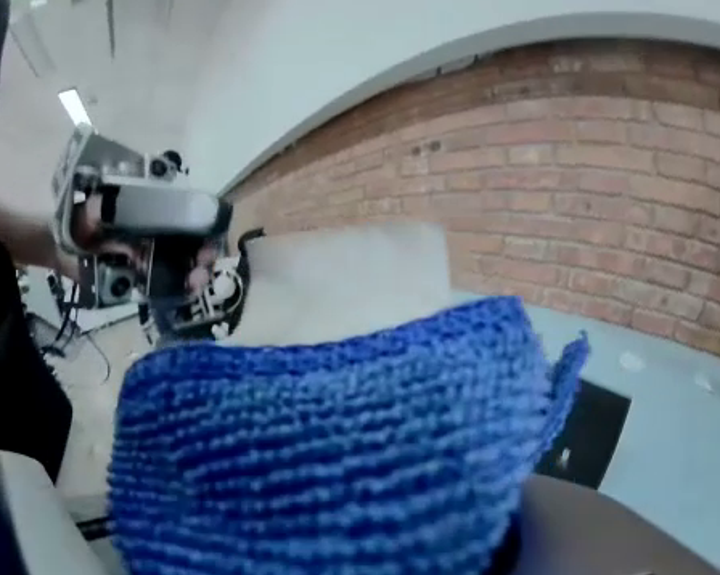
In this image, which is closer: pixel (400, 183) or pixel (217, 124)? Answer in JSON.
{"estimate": "pixel (400, 183)"}
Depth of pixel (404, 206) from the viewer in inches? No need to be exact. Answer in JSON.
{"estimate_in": 33}
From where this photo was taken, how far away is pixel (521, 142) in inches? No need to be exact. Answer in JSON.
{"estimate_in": 20}
